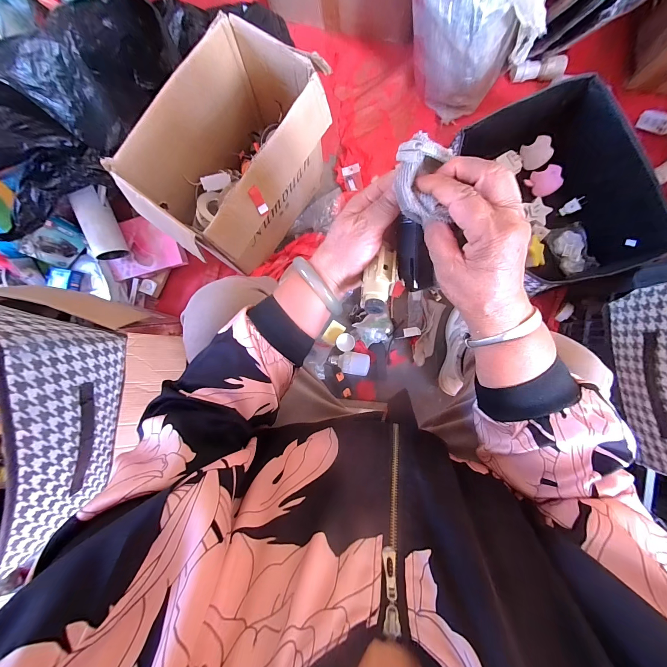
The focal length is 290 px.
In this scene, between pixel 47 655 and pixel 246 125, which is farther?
pixel 246 125

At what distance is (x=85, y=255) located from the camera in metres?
0.800

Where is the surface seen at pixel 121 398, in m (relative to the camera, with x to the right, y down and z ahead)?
(-0.352, 0.108, 0.480)

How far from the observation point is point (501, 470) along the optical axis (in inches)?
10.83

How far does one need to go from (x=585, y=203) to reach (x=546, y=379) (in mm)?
774

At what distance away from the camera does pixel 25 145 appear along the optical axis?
542 mm

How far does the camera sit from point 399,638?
0.501 feet

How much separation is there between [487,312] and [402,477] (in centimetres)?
14.5

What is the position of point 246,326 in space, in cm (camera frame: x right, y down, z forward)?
(-8.8, -0.7, 29.2)

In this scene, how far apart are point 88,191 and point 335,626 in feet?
3.114

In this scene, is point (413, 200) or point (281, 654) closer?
point (281, 654)

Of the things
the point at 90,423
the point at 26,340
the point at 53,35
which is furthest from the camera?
the point at 53,35

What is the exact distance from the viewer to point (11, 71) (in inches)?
19.26

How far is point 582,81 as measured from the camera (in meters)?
0.623

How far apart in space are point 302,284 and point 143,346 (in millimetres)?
367

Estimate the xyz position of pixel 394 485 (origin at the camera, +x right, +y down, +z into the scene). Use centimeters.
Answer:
(4.7, 11.7, 22.4)

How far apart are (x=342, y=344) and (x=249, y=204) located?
41.6cm

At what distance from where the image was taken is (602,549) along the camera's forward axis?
7.71 inches

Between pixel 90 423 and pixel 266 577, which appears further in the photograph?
pixel 90 423

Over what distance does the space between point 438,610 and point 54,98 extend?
35.44 inches

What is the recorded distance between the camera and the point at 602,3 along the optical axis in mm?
566

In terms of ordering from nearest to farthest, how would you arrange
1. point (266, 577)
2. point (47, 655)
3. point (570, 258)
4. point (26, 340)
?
point (47, 655) < point (266, 577) < point (26, 340) < point (570, 258)

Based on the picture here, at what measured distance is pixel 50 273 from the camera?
2.572 feet
